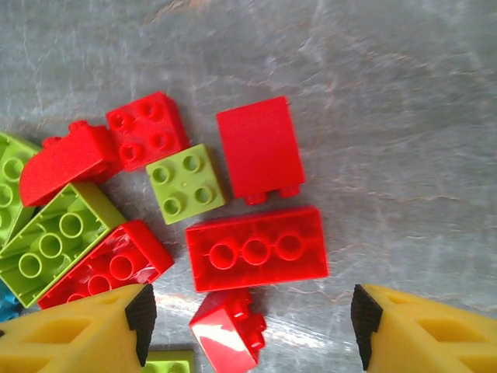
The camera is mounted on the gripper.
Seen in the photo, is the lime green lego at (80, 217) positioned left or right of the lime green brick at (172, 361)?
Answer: left
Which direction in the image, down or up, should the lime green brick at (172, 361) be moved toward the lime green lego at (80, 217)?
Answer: up
